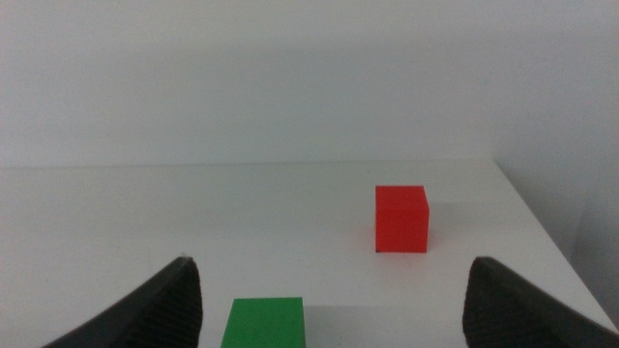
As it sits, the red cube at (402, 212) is 5 centimetres tall.
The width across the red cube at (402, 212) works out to 5 centimetres.
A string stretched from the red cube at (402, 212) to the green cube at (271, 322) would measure 18 centimetres.
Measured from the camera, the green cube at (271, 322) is 29 centimetres away.
